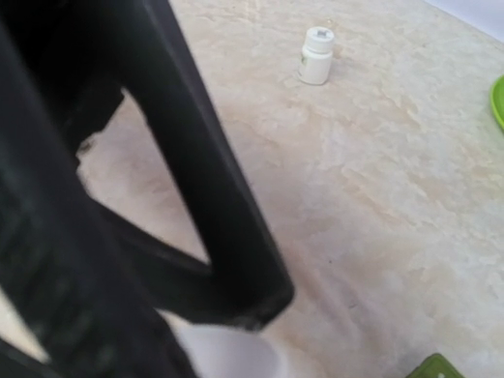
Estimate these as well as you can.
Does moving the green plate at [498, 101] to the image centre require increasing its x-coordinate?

No.

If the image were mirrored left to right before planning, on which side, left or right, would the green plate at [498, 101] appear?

Left.

